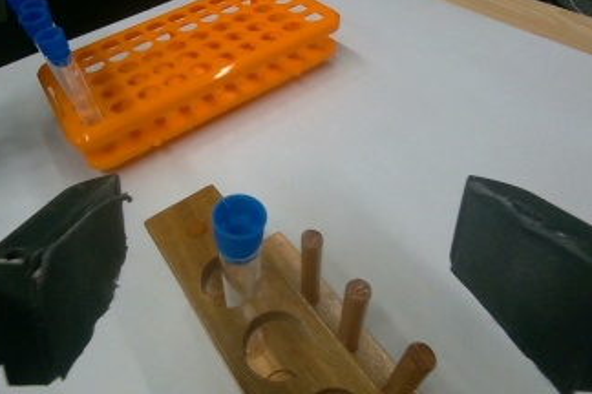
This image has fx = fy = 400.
camera-nearest of the wooden peg rack at 284,352 and the blue-capped tube at 50,41 = wooden peg rack
the blue cap at 238,216 width (metres) = 0.014
the blue cap at 238,216 distance to camera (metres) = 0.119
